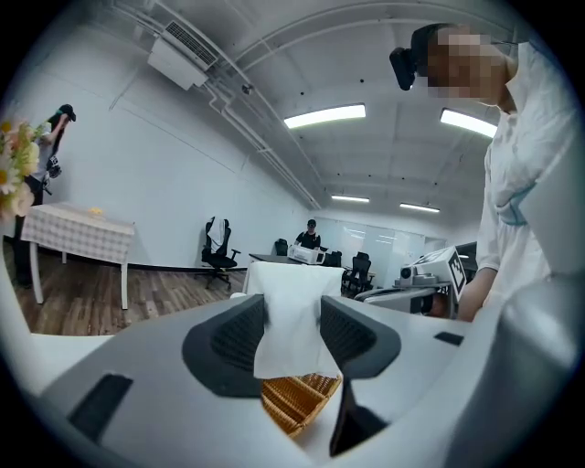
### Check whether the spot at <404, 222> lies at a greater depth than the spot at <378, 155>. (yes/no)
Yes

### Quick one: depth of the spot at <254, 228> in m?
Around 3.47 m

### Report the point-to-point distance between the spot at <239, 118> and the spot at <254, 228>. Answer in m.
Around 2.43 m

### Find the depth of the spot at <239, 118>. Answer in m.
Around 1.82 m

### Tell me if the spot at <400, 131> is beyond 0.9 m from the camera. (yes/no)
Yes

### The spot at <284, 170> vs the spot at <208, 158>: is the first one nearer the camera? (yes/no)
No

